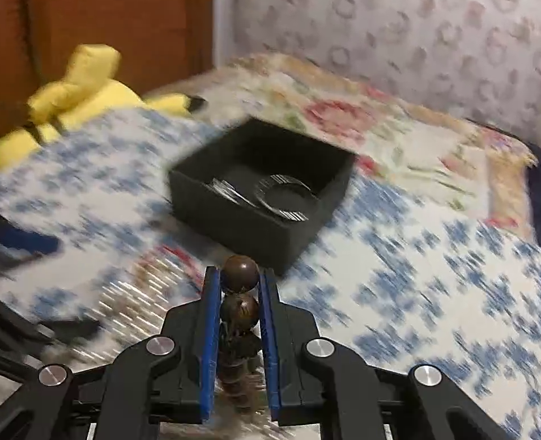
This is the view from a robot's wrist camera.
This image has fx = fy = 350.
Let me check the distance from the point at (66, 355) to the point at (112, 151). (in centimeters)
About 27.4 cm apart.
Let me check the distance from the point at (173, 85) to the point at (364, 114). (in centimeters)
About 70.0 cm apart.
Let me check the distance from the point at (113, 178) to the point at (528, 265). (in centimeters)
About 46.6 cm apart.
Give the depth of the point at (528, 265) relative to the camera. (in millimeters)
Looks like 298 mm.
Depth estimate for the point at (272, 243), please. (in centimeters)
It's 25.6 cm away.
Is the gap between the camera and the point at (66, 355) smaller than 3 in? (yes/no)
No.
